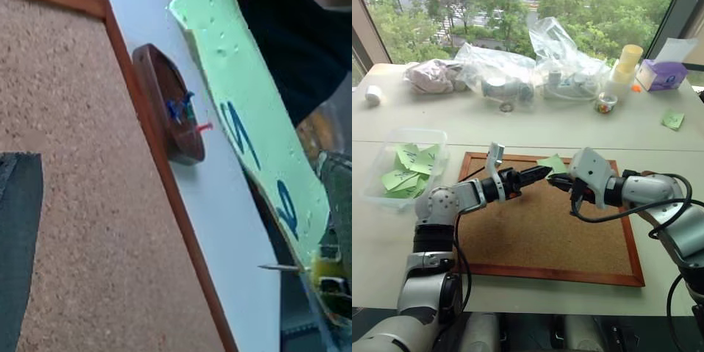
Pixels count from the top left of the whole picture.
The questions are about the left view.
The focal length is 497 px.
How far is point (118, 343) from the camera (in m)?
0.180
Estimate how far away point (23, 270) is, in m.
0.093
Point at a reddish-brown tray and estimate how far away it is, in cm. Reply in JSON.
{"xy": [166, 99], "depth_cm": 36.2}
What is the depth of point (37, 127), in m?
0.180
